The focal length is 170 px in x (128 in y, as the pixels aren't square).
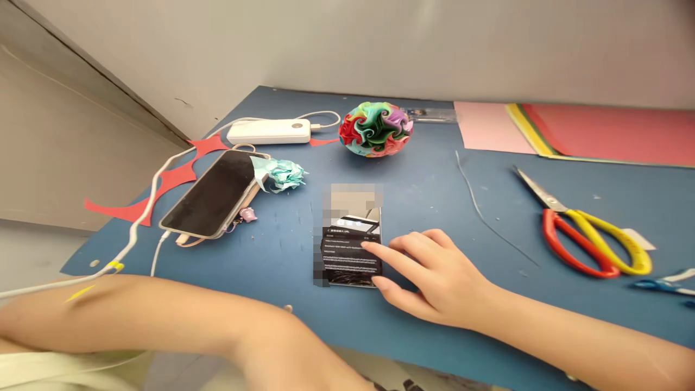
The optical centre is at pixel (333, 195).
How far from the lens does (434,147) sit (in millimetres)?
319

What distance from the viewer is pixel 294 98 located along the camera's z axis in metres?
0.434

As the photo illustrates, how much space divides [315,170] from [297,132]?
109 millimetres

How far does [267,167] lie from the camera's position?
0.776ft

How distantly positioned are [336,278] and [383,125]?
252mm

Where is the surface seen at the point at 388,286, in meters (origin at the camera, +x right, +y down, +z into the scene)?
(0.048, 0.106, 0.151)

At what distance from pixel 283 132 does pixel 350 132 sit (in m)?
0.144

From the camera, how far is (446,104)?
405 mm

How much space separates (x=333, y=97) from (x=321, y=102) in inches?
1.86

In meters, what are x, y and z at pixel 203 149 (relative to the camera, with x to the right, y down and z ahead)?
(-0.243, -0.114, 0.322)

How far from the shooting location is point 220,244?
0.219m

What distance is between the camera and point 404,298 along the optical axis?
148 millimetres

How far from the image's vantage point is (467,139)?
1.077 feet

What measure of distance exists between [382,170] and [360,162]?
4.4 cm

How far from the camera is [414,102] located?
409 millimetres

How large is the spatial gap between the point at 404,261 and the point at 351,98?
0.500 metres

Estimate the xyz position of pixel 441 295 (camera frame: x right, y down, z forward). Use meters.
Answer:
(0.087, 0.108, 0.139)

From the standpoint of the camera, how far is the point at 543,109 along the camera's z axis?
0.382 meters
